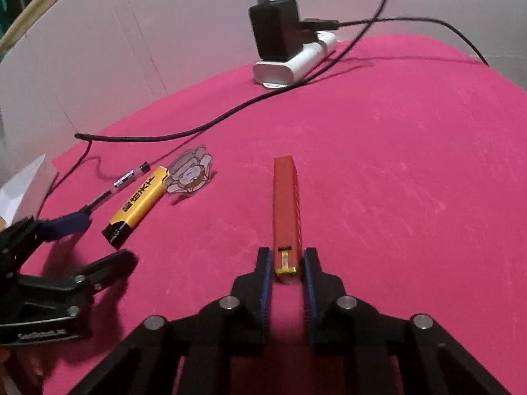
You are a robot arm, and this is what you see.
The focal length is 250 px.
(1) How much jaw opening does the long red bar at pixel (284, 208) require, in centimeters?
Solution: 1.5 centimeters
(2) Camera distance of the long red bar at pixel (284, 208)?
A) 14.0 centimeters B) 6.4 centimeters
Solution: A)
